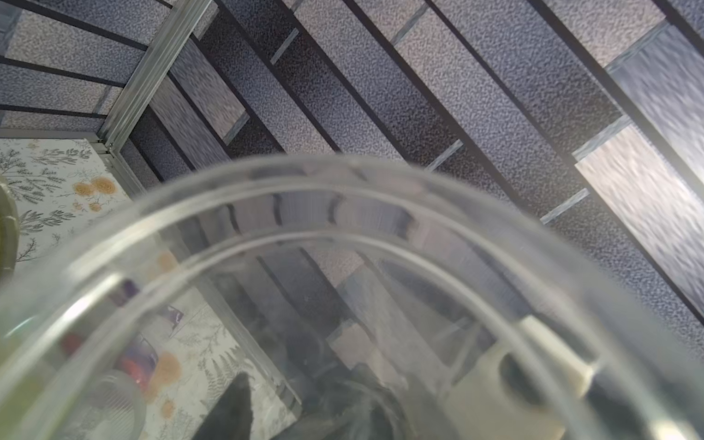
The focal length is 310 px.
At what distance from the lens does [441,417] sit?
27.6 centimetres

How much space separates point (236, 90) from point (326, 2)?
0.729 ft

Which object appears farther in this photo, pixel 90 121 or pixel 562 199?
pixel 90 121

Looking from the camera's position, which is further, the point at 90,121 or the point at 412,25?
the point at 90,121

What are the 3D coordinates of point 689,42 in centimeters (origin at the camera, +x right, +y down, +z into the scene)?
(42.4, -21.2, 43.1)

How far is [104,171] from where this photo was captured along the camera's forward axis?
568 millimetres

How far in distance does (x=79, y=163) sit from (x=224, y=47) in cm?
34.3

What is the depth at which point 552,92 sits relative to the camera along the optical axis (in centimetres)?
47.1

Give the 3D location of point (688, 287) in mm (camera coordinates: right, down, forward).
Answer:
(472, 88, 492)

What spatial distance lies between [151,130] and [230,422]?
0.749m

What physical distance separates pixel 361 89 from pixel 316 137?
11.0 centimetres

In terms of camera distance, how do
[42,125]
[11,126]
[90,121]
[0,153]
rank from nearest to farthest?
1. [0,153]
2. [11,126]
3. [42,125]
4. [90,121]

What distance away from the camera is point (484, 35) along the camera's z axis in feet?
1.553

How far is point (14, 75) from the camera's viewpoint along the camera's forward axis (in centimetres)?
43.5

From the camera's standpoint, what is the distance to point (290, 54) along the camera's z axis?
1.777 feet

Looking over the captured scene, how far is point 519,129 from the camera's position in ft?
1.606

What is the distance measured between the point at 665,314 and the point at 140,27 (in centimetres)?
96.5

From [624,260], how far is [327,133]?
0.488 meters

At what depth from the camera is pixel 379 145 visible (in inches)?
21.18

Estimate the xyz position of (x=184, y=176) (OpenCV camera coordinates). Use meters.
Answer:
(-0.368, -0.089, 0.645)

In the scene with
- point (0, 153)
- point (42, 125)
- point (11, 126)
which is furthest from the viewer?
point (42, 125)

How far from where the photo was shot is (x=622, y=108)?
0.459 metres

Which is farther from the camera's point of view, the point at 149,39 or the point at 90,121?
the point at 90,121
